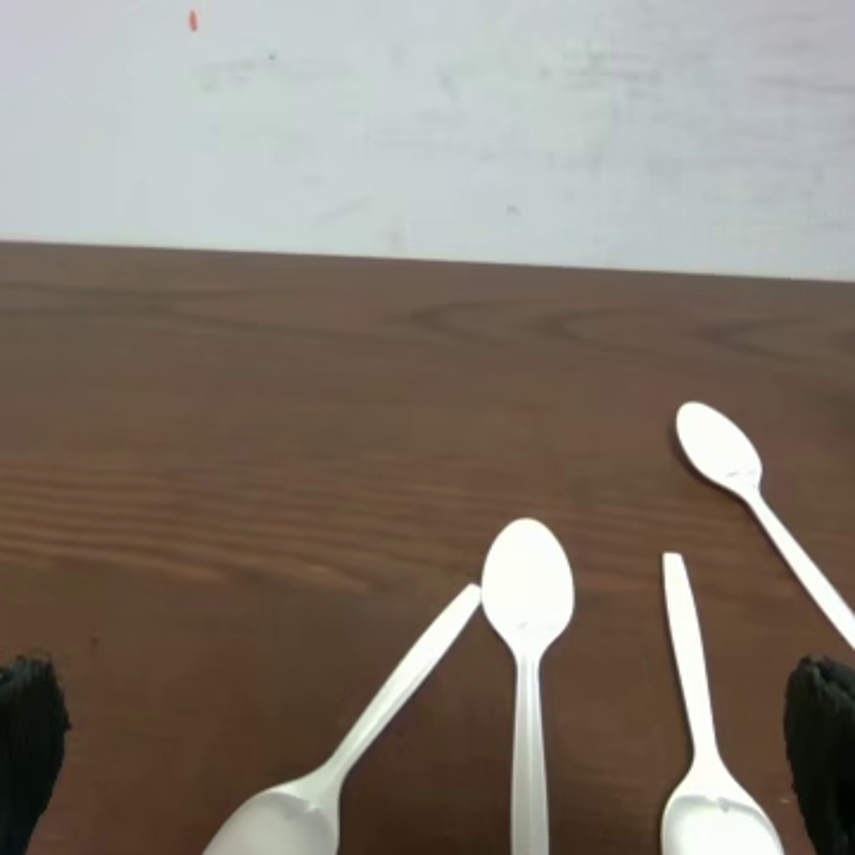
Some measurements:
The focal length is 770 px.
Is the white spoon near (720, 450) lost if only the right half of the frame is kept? no
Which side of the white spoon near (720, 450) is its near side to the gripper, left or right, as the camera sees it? left
